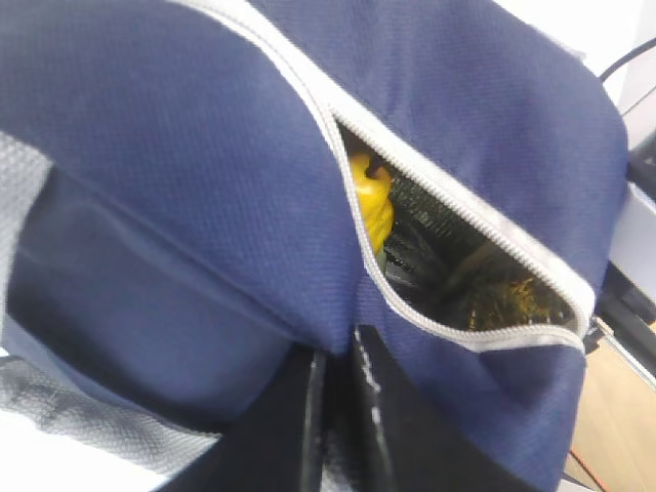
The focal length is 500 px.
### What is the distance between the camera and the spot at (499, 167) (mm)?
122 millimeters

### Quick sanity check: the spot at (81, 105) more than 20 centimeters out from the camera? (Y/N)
N

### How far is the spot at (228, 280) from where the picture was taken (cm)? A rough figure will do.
9 centimeters

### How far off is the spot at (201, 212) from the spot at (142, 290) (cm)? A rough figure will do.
3 centimeters

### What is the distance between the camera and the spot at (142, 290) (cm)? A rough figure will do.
10 centimeters

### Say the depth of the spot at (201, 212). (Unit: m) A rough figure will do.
0.09 meters

